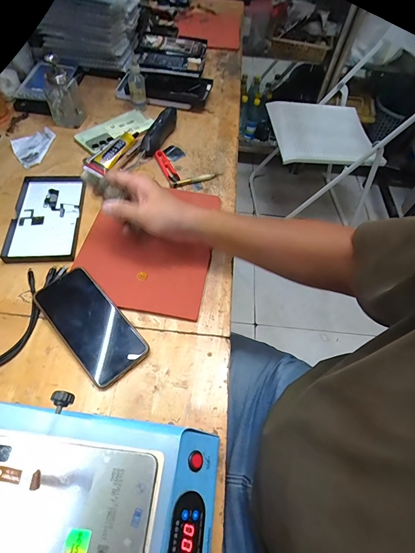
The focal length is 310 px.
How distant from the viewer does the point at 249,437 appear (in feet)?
1.751

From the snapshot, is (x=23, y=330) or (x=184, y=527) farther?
(x=23, y=330)

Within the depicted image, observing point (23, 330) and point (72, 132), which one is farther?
point (72, 132)

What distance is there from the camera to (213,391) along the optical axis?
0.393 metres

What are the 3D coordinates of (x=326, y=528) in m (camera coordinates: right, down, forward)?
(0.112, 0.236, 0.291)

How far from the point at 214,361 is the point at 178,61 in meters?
0.676

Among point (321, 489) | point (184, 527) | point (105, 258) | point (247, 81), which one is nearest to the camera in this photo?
point (184, 527)

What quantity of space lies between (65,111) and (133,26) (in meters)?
0.300

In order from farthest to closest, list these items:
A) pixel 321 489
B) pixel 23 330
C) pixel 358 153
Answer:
pixel 358 153, pixel 23 330, pixel 321 489

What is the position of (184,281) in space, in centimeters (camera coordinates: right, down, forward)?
(-3.5, 0.7, 46.9)

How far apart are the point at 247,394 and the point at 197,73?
69.1cm

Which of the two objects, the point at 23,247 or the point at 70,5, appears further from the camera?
the point at 70,5

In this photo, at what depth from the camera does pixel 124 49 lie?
2.319 ft

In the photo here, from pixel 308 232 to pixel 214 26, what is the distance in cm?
79.8

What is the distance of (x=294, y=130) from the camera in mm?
1046

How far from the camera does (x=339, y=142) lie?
101.4 cm

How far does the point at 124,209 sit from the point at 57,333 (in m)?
0.188

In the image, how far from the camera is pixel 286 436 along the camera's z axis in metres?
0.394

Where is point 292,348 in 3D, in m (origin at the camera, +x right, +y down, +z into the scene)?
(0.322, 0.272, 1.179)

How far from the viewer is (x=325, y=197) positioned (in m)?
1.384

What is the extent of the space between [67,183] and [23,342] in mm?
286

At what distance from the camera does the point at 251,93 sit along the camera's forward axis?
1.393 m

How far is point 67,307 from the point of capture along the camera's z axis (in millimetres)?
420
